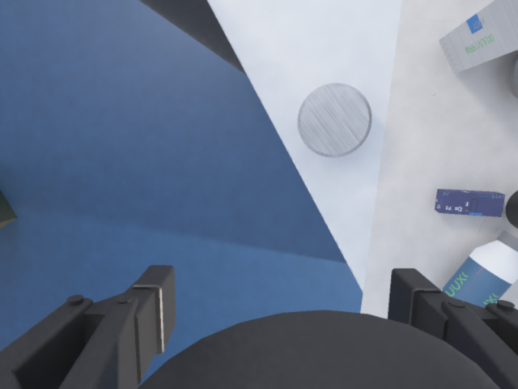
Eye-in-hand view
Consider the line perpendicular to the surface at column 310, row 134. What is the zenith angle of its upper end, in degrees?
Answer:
0 degrees.
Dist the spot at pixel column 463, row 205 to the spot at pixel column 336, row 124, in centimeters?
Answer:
17.9 cm.
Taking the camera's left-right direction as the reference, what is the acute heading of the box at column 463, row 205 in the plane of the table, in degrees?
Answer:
2 degrees.
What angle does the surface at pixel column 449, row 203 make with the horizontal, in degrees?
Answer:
0 degrees.
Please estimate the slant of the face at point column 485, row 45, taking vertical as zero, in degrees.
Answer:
0 degrees.
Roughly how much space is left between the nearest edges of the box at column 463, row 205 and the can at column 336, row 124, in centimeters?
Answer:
11.0 cm.
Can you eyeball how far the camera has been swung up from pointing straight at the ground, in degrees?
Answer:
15 degrees.
